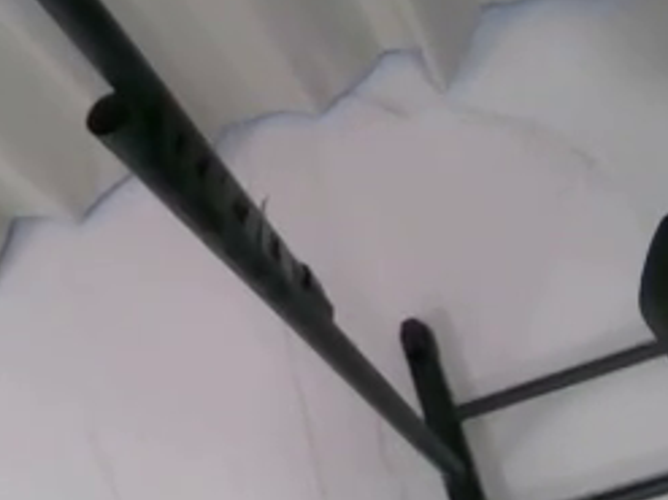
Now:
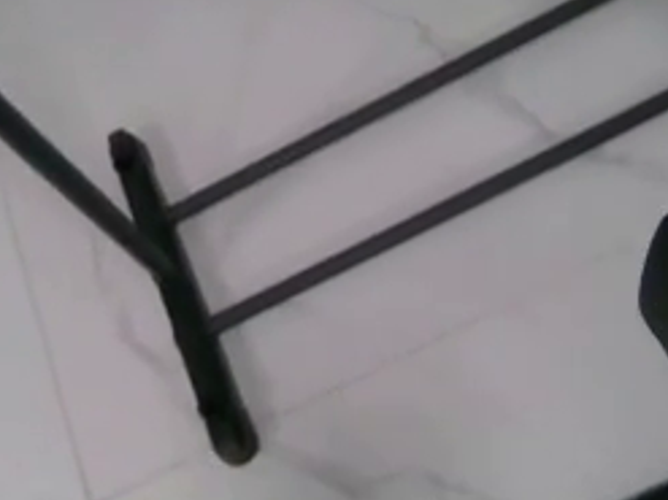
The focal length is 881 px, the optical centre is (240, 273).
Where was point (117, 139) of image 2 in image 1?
[409, 327]
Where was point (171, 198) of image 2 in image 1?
[459, 397]
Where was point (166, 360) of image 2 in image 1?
out of view
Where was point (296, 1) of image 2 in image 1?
[591, 209]
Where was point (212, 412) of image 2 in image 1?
out of view
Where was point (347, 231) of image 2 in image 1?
[637, 460]
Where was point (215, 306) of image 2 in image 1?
out of view
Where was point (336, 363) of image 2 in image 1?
out of view
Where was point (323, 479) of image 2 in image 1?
out of view
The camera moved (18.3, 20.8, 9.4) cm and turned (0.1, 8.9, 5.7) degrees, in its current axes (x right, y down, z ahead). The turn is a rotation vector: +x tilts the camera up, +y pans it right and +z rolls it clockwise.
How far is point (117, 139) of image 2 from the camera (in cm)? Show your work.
Match in image 1: (409, 327)
Lens distortion: small
Corrected for the turn = (409, 327) rotated by (-0.1, -8.9, -5.7) degrees = (275, 318)
Parallax in y = 318 − 139 = 179 px
Pixels from centre = 318 − 273 = 45 px
Depth = (focal length × move down − pixels from centre × move ahead) / parallax = (881 × 20.8 − 45 × 9.4) / 179 = (18324.8 − 423) / 179 = 17901.8 / 179 = 100.0 cm
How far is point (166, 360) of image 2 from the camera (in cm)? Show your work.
Match in image 1: out of view, so can't triangulate
Depth ≈ 90.1 cm
